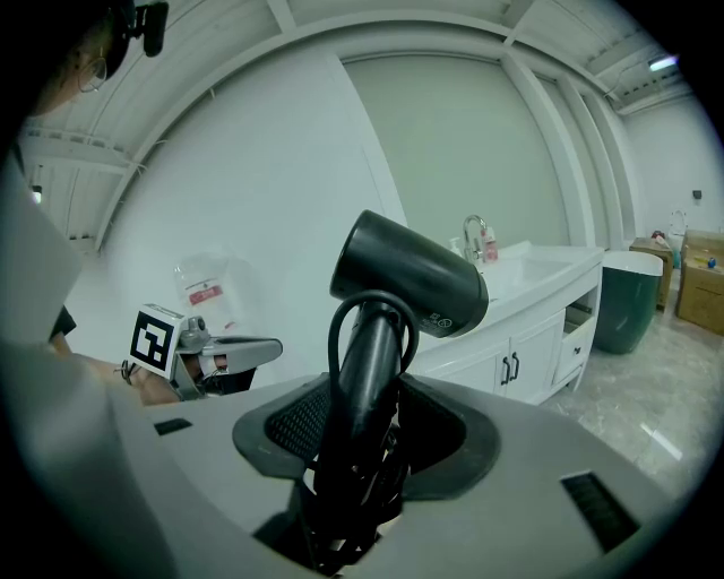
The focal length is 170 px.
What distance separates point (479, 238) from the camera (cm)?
78.3 cm.
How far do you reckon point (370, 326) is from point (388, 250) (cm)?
5.2 cm.
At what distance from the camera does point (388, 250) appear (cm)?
11.4 cm.
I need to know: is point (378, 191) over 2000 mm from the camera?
No.
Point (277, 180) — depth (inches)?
30.4 in.
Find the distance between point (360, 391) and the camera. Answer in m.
0.090 m.
